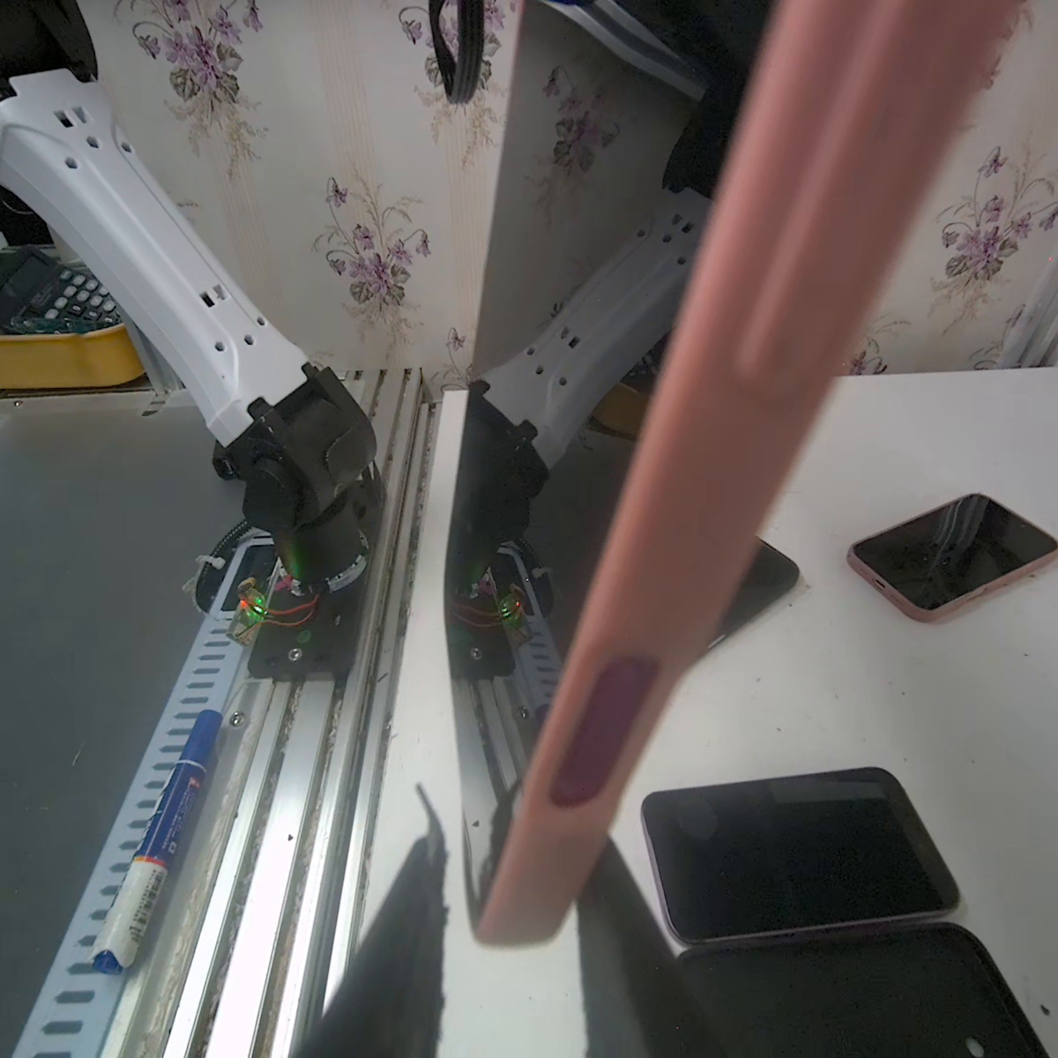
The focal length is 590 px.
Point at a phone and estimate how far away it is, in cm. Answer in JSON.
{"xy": [795, 853], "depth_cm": 31.3}
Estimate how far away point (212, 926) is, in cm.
30.5
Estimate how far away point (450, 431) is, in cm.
62.2
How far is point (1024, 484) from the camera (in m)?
0.524
